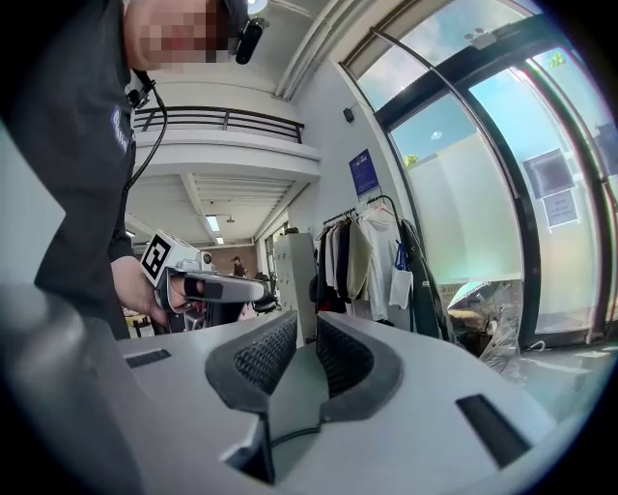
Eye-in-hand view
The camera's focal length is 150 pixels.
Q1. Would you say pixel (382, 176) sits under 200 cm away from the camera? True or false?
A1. true

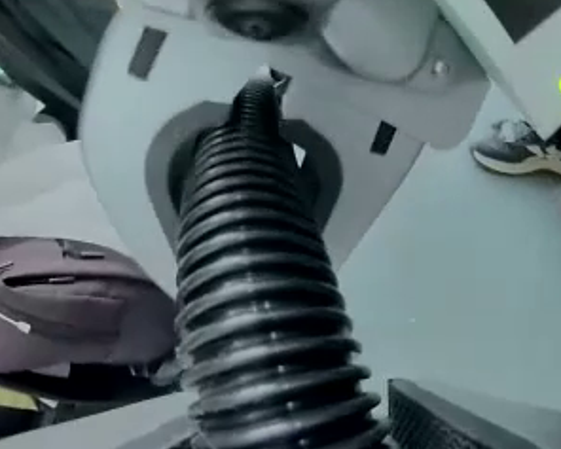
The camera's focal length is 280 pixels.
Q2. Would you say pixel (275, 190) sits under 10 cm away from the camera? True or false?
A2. true

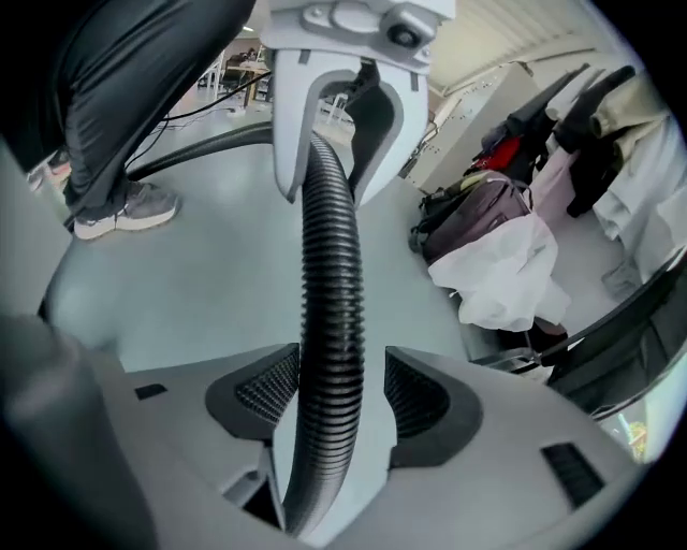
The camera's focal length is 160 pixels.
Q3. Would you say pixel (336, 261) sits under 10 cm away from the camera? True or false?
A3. true

